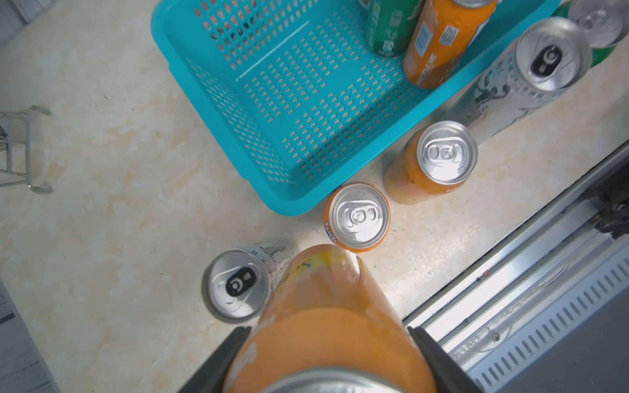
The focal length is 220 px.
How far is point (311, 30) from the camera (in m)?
0.328
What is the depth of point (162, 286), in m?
0.315
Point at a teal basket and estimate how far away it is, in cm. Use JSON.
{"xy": [302, 104], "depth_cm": 32.1}
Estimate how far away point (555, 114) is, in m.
0.304
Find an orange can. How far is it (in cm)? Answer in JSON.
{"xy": [453, 21], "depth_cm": 20.7}
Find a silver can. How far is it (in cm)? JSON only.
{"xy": [544, 60], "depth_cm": 16.8}
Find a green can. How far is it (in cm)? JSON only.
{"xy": [394, 15], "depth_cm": 24.5}
